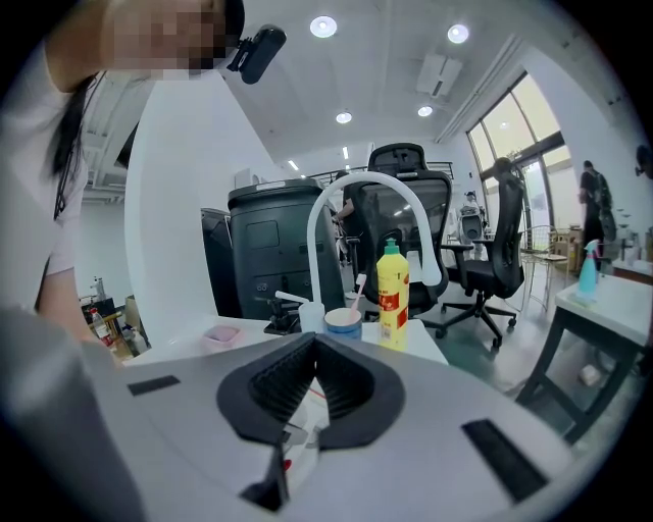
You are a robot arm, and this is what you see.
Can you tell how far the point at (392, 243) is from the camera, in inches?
10.4 inches
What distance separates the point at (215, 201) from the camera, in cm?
147.2 centimeters
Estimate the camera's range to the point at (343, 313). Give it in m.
0.303 meters
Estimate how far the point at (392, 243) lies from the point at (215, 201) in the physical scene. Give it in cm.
189.1 centimeters
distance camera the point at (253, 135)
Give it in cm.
217.6 centimeters
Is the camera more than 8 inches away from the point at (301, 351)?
no
